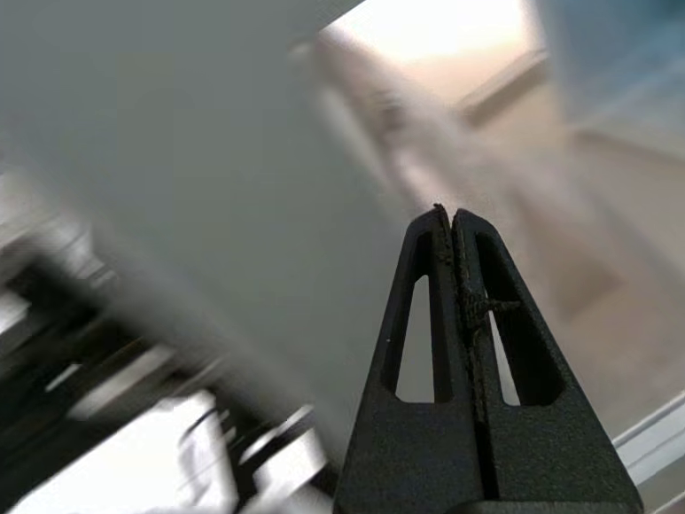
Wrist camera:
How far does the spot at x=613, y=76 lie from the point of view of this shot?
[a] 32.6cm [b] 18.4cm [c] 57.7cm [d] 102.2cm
c
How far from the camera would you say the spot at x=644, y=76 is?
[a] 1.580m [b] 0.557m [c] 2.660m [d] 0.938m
b
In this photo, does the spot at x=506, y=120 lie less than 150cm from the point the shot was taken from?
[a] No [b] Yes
b
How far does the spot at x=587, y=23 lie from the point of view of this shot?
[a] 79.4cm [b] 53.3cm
b
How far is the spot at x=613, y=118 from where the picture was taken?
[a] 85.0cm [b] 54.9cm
b
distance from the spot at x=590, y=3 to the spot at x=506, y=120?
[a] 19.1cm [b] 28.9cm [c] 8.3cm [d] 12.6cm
a
